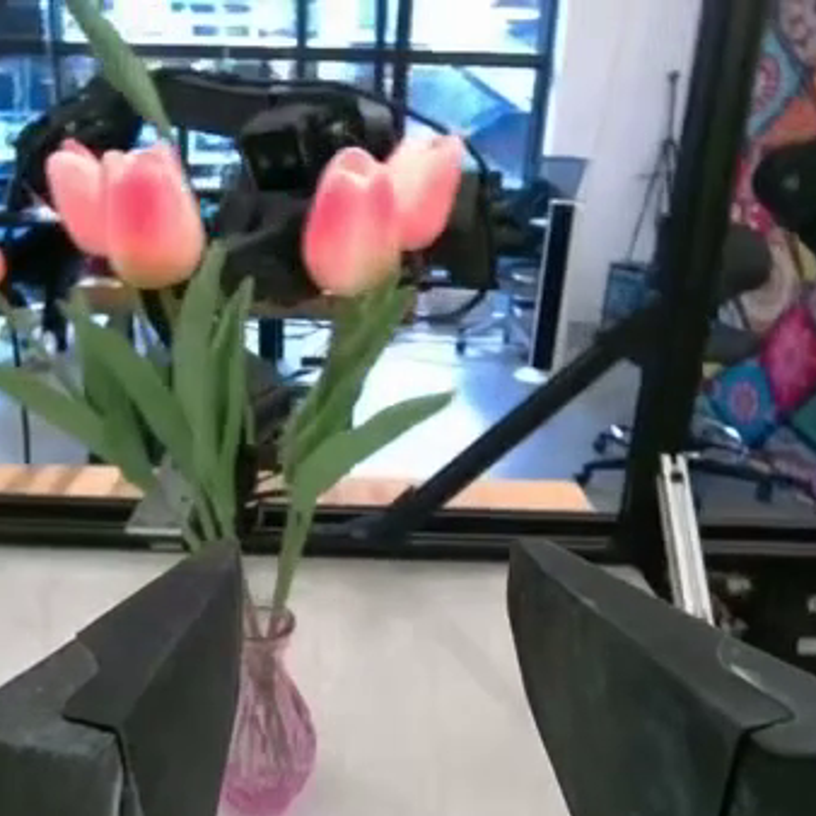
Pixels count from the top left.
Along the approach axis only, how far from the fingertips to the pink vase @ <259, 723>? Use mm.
Roughly 230 mm ahead of the tips.
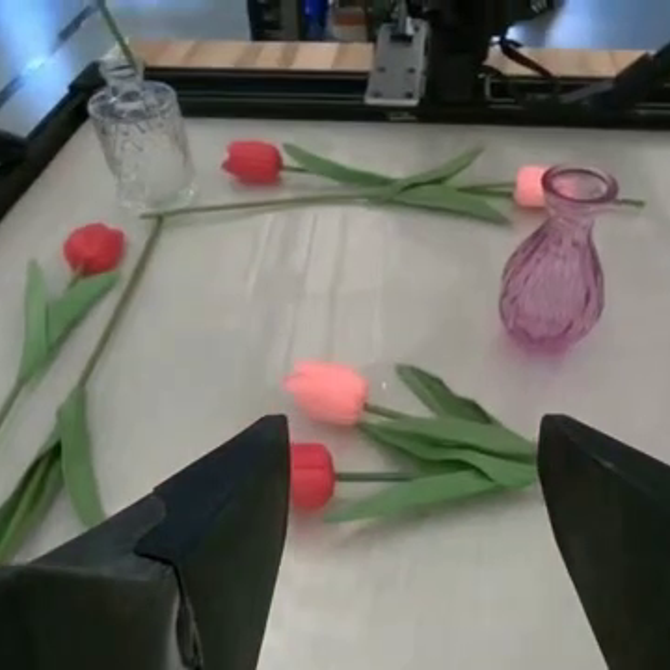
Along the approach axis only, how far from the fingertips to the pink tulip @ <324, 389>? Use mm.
Roughly 195 mm ahead of the tips.
